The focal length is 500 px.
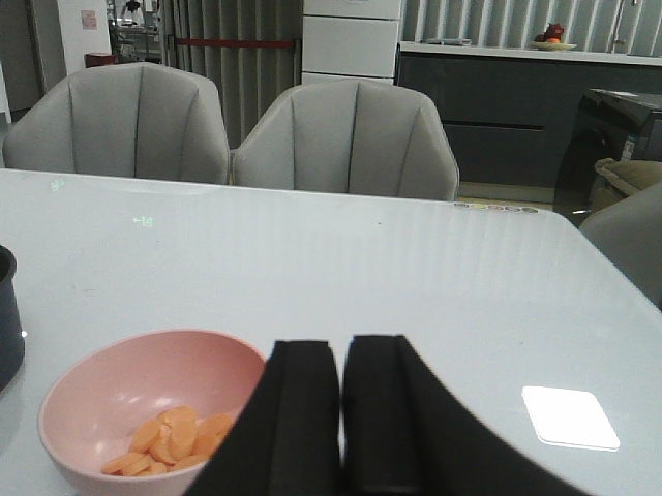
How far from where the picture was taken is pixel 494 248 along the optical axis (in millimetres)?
692

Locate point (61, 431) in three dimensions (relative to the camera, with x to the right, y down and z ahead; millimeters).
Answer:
(-166, 118, 311)

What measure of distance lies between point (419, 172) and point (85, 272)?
27.30 inches

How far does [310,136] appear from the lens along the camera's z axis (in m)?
1.135

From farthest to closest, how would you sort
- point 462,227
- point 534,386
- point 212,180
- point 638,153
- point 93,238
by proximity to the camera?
point 638,153, point 212,180, point 462,227, point 93,238, point 534,386

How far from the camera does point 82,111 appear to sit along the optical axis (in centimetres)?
113.9

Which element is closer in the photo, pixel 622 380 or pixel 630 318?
pixel 622 380

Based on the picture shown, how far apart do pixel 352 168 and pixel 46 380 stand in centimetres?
84.3

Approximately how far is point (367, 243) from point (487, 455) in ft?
2.014

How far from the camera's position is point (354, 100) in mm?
1150

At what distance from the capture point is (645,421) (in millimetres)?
400

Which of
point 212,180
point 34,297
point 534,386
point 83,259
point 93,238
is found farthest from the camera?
point 212,180

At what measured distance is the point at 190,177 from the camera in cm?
112.1

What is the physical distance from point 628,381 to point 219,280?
1.350ft

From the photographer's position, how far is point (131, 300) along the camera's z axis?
1.714 feet

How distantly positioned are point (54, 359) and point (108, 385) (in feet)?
0.341

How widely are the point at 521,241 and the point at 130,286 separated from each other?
1.690ft

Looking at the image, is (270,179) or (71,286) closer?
(71,286)

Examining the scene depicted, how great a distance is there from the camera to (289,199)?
83.5 cm

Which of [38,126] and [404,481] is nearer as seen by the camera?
[404,481]

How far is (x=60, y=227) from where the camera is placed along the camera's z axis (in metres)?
0.683

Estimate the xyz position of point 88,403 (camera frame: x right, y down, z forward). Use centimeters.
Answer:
(-16.5, 11.1, 34.2)

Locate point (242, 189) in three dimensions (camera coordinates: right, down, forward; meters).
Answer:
(-0.160, -0.082, 0.875)
